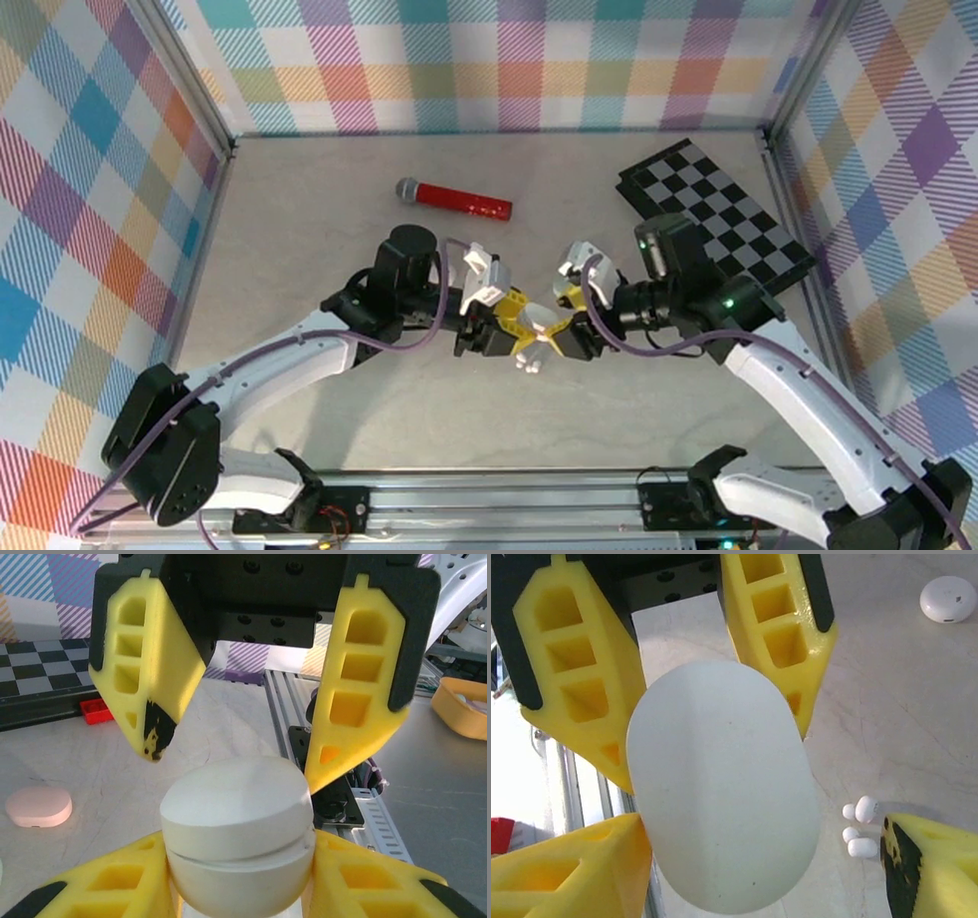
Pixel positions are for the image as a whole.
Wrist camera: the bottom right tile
At what distance from the camera does the small round white case seen at (946, 599) appear? Tell me briefly.

0.361 m from the camera.

Quick one: is the small round white case seen at (946, 599) under 0.077 m wide?

yes

